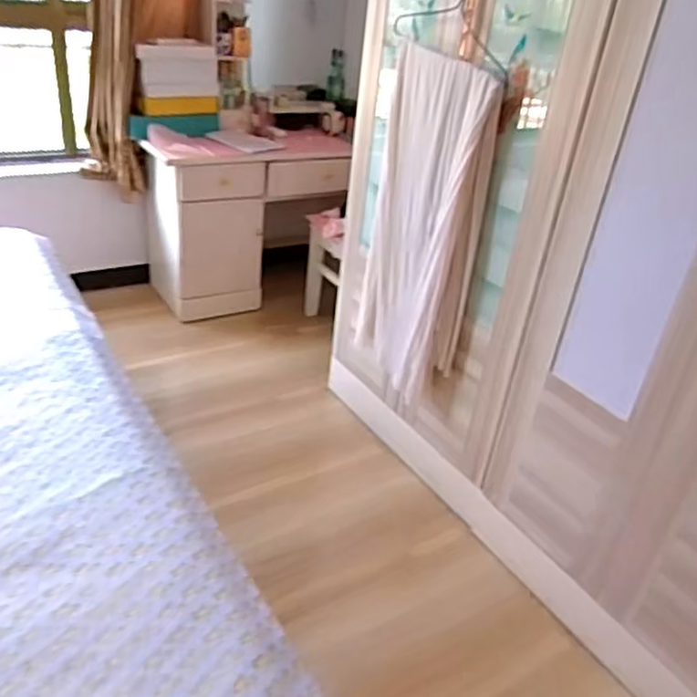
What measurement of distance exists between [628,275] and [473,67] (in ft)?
2.00

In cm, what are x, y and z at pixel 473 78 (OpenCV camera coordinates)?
(29.2, -63.2, 151.3)

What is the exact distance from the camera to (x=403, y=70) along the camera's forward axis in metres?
1.69

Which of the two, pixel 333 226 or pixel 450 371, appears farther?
pixel 333 226

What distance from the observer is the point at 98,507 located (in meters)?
1.09

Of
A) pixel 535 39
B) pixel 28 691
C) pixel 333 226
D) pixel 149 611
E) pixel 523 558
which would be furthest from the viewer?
pixel 333 226

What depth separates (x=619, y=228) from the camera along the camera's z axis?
4.349ft

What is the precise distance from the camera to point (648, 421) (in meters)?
1.36

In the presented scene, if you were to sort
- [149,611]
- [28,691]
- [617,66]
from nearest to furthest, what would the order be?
[28,691] → [149,611] → [617,66]

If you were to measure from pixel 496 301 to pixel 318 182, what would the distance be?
1.44m

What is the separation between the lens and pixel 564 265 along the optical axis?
1462 mm

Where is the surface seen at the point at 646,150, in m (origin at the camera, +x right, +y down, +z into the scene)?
(0.571, -0.380, 1.237)

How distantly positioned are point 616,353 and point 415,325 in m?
0.59

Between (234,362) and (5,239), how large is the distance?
1026 millimetres

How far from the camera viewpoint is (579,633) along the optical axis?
166.7cm

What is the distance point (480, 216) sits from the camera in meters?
1.62

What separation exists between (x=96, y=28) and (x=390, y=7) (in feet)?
4.52

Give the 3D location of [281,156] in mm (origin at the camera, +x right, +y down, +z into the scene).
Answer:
(-287, -823, 2768)

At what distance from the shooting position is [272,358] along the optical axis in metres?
2.78

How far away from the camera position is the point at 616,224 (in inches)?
52.45

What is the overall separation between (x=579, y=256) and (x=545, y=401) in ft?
1.25

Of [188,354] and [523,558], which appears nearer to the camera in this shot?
[523,558]
